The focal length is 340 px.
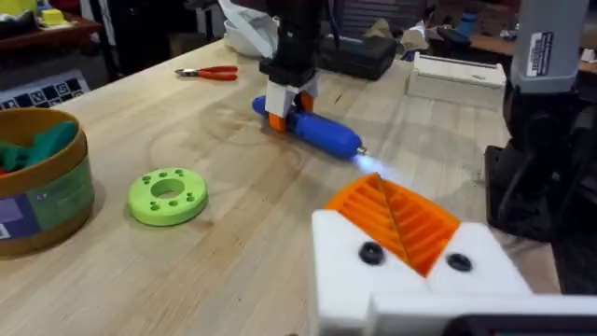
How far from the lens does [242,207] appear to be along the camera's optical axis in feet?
1.352

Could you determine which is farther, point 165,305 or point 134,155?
point 134,155

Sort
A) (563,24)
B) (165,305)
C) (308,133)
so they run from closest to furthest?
(165,305) → (563,24) → (308,133)

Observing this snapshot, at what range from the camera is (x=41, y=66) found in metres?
2.971

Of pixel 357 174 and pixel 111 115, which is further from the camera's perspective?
pixel 111 115

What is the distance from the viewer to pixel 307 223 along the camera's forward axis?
39.7cm

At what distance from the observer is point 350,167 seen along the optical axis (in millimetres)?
496

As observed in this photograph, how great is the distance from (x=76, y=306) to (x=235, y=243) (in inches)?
5.90

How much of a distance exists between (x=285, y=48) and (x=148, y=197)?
26.4 cm

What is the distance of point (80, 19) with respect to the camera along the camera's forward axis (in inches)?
56.21

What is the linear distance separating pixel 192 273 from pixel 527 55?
40.9cm

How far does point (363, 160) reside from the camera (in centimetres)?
51.4

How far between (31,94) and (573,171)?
5.690 ft

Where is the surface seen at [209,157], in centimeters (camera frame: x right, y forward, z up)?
(-12.6, 49.4, 2.1)

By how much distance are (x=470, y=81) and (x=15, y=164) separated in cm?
74.1

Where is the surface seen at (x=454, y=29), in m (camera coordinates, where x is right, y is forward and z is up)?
(0.809, 1.730, 0.723)

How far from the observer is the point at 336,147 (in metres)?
0.501

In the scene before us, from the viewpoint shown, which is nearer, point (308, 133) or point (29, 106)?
point (308, 133)

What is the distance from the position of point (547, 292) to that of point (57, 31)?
1627 mm

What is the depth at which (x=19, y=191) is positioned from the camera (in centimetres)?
29.2

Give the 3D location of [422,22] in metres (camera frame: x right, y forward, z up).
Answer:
(0.631, 1.699, 0.742)

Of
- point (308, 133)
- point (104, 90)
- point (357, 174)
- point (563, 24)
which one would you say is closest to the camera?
point (563, 24)

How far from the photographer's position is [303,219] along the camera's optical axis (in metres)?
0.403
